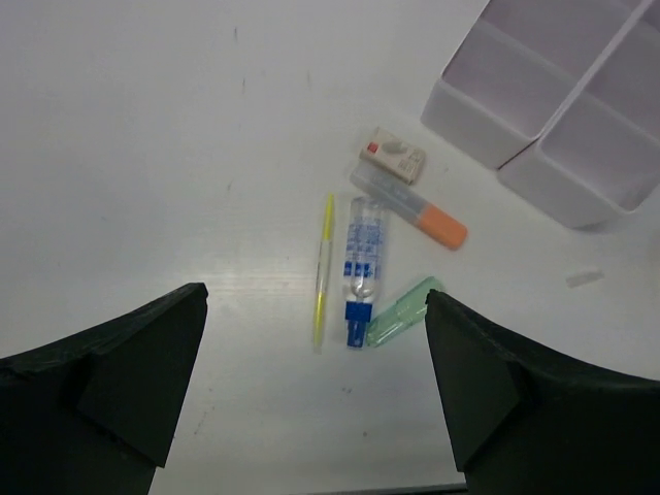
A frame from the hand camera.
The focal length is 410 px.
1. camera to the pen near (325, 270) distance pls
14.3 in
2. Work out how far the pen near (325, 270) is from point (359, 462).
6.6 in
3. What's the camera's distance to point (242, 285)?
14.3 in
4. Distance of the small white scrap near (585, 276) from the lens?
14.7 in
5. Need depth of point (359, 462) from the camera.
13.5 in
